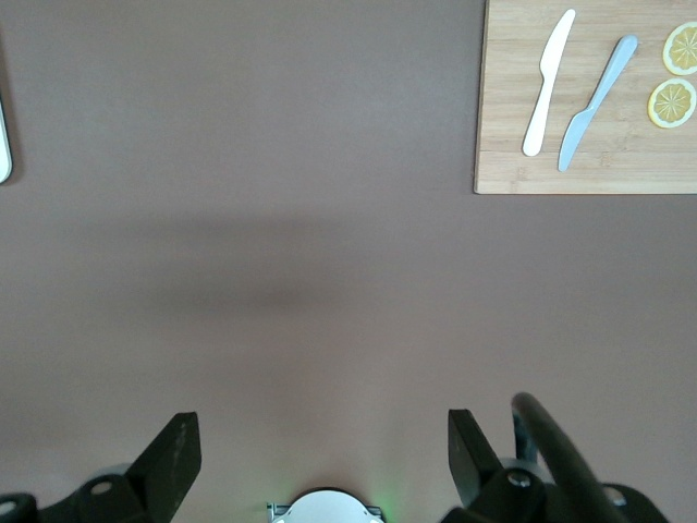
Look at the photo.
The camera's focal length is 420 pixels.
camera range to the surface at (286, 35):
0.52 m
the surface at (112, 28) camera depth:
0.52 m
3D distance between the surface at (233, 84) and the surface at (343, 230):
0.23 m
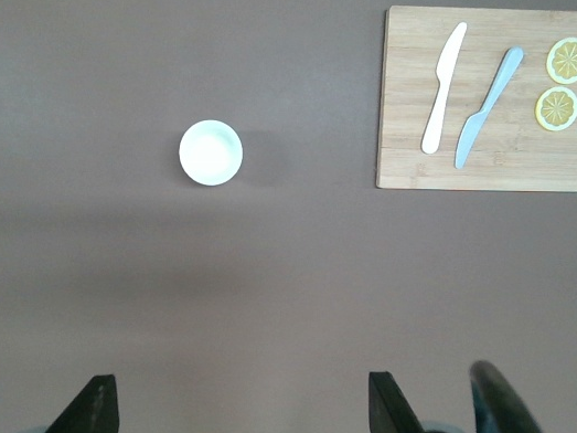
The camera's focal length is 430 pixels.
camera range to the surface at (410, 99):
0.58 m
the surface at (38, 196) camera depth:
0.58 m
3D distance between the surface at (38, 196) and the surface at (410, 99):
0.53 m
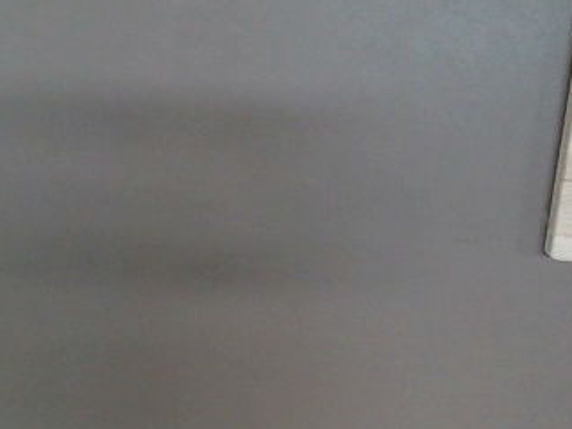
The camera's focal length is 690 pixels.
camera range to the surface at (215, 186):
0.48 m
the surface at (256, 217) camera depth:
0.49 m
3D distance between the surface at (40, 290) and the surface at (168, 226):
0.11 m
